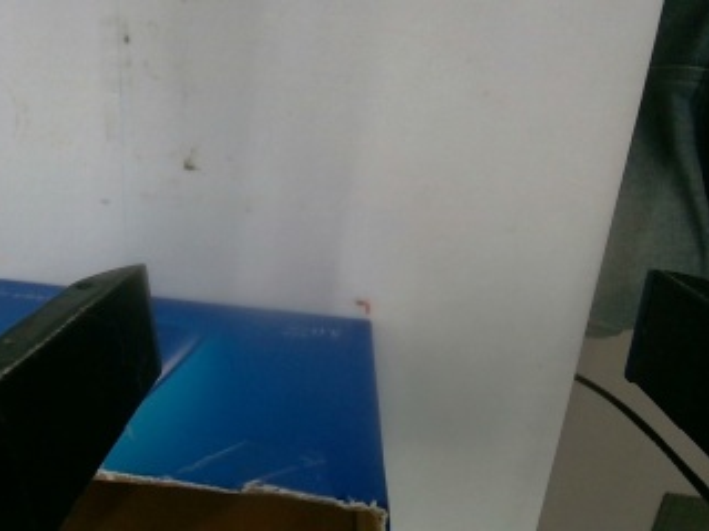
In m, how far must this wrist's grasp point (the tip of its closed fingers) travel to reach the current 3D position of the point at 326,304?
0.197

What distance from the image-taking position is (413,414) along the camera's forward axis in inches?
13.00

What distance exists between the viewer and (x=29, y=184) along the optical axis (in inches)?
11.23

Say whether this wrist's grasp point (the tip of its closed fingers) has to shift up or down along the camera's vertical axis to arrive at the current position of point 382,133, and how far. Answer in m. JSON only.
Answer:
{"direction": "up", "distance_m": 0.084}

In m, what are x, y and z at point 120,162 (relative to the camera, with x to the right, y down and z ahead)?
(-0.140, -0.061, 0.283)

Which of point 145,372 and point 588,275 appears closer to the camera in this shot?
point 145,372

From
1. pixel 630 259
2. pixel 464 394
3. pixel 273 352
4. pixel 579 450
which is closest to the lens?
pixel 273 352

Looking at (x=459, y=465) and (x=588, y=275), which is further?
(x=459, y=465)

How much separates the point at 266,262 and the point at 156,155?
9.1 centimetres

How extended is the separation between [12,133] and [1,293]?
0.094 metres

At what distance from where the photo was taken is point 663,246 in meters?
0.385

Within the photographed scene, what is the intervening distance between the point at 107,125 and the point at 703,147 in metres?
0.423

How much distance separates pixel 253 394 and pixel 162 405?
0.121 ft

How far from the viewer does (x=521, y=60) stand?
271 millimetres

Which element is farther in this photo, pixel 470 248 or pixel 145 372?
pixel 470 248

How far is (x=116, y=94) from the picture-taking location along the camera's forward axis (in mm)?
272

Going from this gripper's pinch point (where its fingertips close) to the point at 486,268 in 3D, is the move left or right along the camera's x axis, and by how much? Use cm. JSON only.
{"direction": "right", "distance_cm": 7.5}

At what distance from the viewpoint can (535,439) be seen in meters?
0.336

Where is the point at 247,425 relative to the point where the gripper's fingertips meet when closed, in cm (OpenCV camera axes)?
(-4.8, 5.4, 7.0)

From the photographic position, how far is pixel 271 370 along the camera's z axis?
0.228 m

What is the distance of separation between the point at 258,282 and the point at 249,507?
13.1 centimetres

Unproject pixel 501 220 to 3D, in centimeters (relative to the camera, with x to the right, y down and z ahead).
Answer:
(8.9, -2.8, 29.5)

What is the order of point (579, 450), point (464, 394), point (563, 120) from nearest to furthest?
point (563, 120)
point (464, 394)
point (579, 450)

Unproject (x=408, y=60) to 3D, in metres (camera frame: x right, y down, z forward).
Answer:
(0.030, -0.115, 0.270)

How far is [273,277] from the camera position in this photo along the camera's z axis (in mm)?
303

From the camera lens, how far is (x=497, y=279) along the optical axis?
305 millimetres

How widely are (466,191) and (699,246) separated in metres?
0.226
